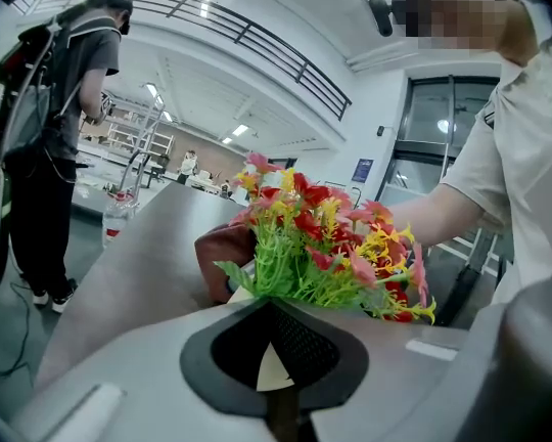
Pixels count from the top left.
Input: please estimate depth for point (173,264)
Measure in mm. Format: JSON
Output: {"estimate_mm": 217}
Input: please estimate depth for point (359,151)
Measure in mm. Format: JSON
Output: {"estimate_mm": 2628}
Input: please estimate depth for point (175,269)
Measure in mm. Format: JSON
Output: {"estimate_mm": 210}
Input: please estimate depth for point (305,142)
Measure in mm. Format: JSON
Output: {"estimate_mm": 3909}
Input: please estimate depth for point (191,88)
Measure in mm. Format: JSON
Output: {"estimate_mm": 2642}
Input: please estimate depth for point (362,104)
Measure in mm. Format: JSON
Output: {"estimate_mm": 2717}
